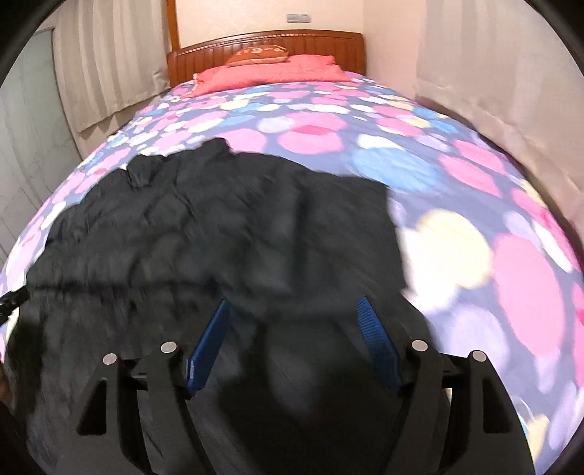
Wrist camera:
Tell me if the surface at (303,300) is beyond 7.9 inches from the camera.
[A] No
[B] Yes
A
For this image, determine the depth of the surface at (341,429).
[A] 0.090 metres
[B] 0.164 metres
A
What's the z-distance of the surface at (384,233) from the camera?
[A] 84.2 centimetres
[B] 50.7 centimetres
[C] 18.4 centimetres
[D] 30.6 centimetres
C
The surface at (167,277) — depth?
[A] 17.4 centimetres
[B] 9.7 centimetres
A
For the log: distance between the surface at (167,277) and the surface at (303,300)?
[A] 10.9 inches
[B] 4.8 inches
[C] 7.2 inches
B
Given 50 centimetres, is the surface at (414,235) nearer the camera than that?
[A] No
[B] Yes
B
